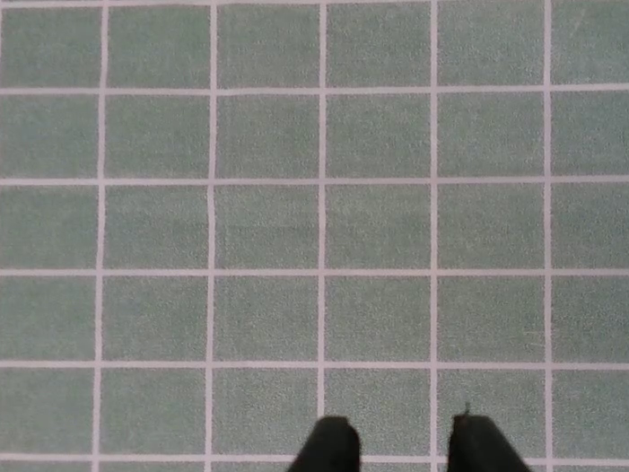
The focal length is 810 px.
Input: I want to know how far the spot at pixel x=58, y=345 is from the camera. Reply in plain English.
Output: 35.5 centimetres.
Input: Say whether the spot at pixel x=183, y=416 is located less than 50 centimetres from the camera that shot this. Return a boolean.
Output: true
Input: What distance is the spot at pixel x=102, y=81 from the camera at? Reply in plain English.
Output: Roughly 36.5 centimetres.
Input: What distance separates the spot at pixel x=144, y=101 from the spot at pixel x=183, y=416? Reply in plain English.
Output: approx 13.6 centimetres
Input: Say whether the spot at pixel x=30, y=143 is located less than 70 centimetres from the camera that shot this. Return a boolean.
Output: true
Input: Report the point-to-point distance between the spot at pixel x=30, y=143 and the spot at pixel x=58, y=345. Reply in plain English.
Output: Around 8.8 centimetres, point to point.
